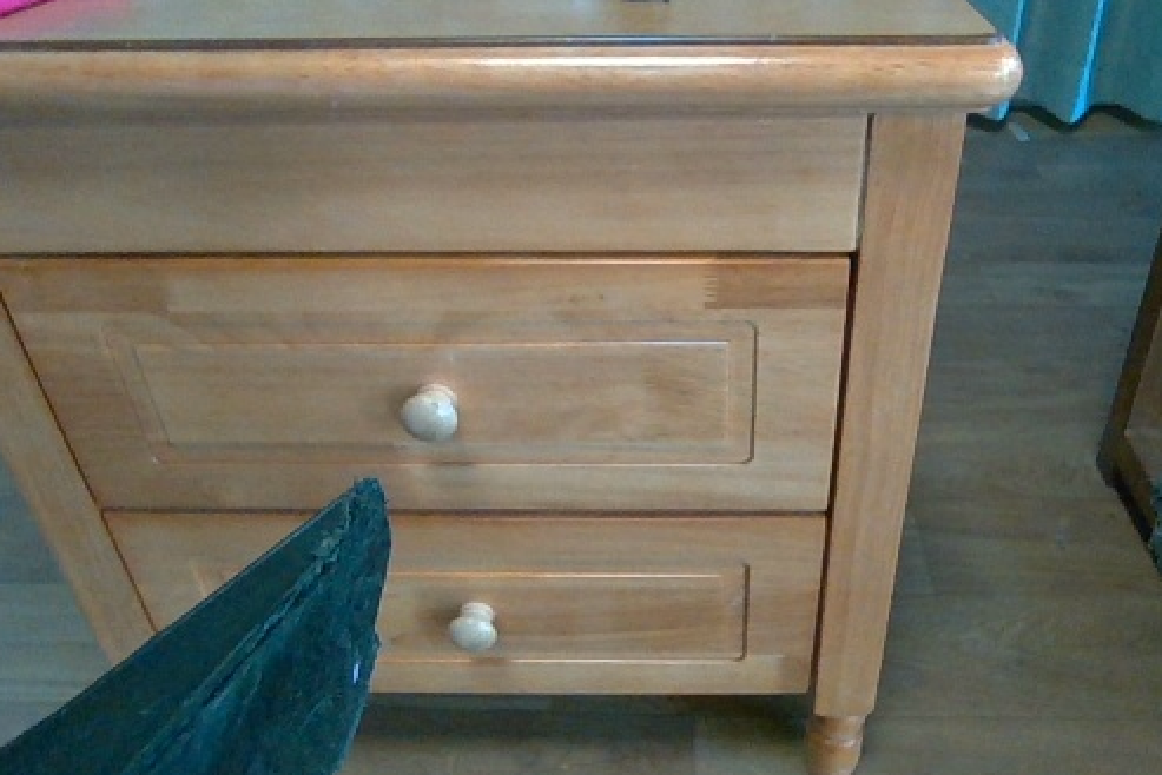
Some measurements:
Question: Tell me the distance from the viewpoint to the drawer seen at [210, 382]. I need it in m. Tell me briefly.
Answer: That's 0.430 meters.

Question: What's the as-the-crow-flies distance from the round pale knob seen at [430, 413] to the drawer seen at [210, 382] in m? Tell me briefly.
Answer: Roughly 0.107 meters.

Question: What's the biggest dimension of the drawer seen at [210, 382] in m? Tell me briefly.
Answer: It comes to about 0.367 meters.

